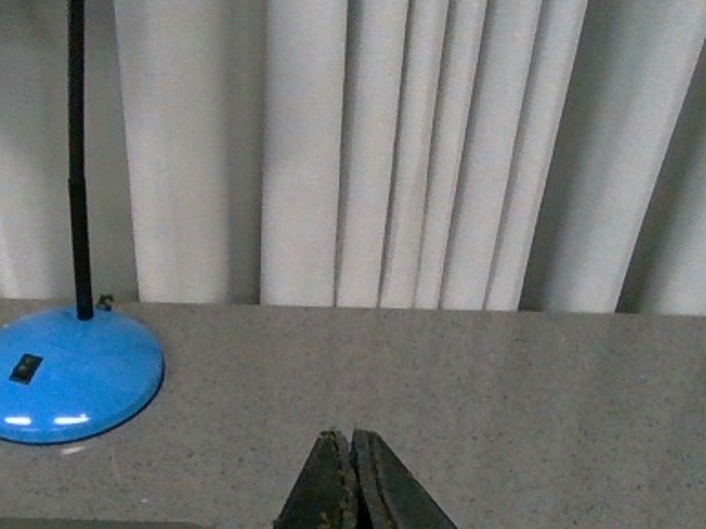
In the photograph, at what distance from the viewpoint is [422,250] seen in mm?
582

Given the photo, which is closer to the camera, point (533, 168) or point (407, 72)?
point (407, 72)

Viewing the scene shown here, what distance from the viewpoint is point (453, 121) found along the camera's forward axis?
51.9 cm

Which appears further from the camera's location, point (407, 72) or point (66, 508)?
point (407, 72)

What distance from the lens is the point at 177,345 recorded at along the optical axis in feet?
1.754

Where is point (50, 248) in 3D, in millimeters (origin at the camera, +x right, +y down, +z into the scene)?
(-244, -13, 562)

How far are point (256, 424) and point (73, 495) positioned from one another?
122 millimetres

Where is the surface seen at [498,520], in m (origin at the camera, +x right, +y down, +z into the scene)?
(0.082, 0.145, 0.416)

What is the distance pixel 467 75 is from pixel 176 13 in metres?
0.197

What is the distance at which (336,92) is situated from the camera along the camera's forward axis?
0.495 m

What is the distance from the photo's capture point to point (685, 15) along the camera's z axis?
1.644 feet

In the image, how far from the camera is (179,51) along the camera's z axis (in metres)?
0.478

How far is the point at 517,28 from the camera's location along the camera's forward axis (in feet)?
1.597

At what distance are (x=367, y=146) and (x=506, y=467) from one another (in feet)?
0.770

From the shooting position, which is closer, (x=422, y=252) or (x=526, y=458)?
(x=526, y=458)

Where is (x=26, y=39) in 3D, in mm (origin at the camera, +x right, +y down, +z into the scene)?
(-224, -155, 481)

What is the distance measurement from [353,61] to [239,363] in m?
0.225

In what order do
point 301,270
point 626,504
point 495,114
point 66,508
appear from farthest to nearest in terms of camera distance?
point 301,270 → point 495,114 → point 626,504 → point 66,508

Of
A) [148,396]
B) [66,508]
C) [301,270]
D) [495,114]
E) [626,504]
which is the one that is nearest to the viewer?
[66,508]

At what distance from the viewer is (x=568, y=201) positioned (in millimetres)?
604

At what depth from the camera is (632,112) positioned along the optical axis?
1.786ft

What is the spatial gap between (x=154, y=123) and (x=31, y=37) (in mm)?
101

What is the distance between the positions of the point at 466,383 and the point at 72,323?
28.5 cm
